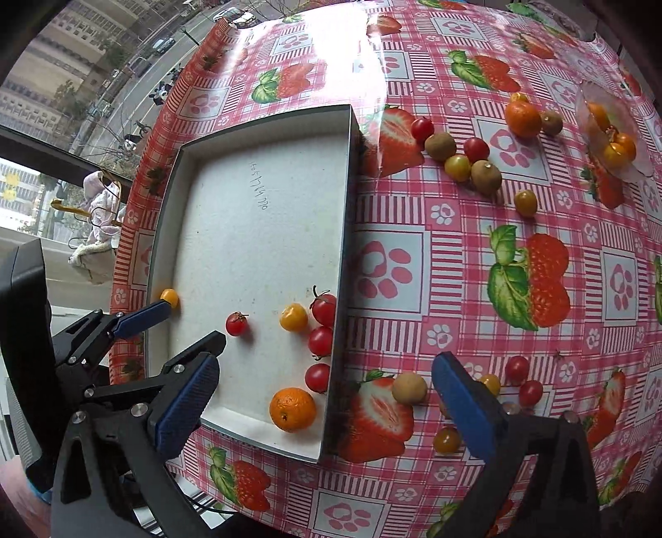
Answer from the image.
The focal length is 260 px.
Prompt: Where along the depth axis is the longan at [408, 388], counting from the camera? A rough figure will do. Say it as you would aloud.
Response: sixteen centimetres

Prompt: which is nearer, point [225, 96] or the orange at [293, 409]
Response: the orange at [293, 409]

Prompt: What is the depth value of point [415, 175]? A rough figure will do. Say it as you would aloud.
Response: nineteen centimetres

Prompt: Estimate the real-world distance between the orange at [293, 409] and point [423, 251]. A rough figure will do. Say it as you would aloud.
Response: sixteen centimetres

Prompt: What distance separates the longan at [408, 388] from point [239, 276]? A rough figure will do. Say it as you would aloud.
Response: seventeen centimetres

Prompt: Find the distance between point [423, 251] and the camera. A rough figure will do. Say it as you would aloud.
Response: nineteen centimetres

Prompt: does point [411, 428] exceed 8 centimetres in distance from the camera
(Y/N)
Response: Y

